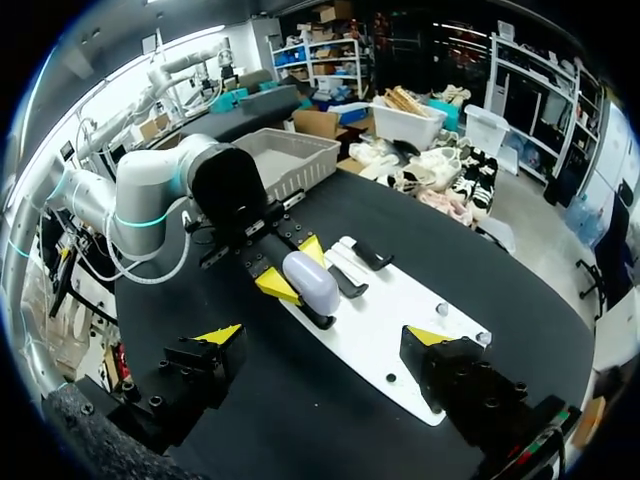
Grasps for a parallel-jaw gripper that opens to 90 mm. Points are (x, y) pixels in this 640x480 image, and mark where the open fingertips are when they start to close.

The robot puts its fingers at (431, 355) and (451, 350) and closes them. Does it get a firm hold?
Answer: No

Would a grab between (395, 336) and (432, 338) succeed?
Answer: No

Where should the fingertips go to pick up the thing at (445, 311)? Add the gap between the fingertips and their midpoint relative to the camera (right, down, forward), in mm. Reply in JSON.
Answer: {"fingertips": [[430, 305], [447, 323]], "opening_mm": 37, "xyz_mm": [159, 89, 254]}

